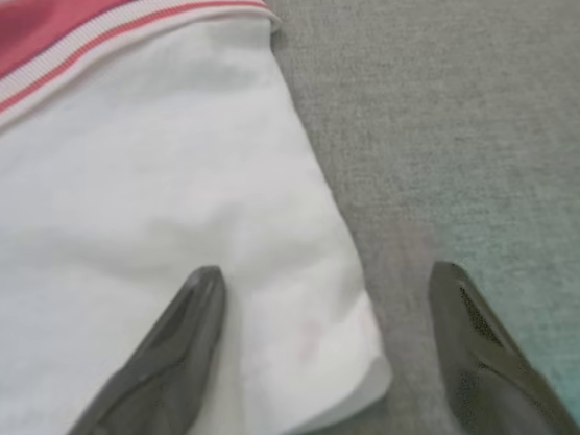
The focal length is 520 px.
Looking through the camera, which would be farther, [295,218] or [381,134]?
[381,134]

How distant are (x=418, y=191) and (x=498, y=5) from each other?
0.281 feet

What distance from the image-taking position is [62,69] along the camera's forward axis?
139mm

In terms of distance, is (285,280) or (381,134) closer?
(285,280)

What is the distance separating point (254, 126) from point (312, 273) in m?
0.05

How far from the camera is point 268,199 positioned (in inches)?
4.28

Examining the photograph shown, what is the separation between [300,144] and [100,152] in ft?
0.16

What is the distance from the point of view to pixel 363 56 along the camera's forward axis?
14.7 cm

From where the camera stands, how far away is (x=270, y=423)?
81 millimetres

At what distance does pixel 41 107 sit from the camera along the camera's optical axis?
137mm

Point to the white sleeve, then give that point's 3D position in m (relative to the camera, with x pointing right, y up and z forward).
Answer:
[90, 240], at (-0.041, -0.005, 0.109)

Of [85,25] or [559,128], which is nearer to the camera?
[559,128]

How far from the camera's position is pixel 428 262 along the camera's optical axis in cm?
9.9

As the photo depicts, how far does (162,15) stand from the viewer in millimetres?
145

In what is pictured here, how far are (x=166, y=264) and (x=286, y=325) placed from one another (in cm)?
2.9

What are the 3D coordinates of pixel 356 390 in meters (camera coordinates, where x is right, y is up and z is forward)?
(0.011, -0.028, 0.081)

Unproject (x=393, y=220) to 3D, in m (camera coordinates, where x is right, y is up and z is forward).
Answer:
(0.022, -0.001, 0.106)

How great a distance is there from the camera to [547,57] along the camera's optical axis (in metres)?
0.14
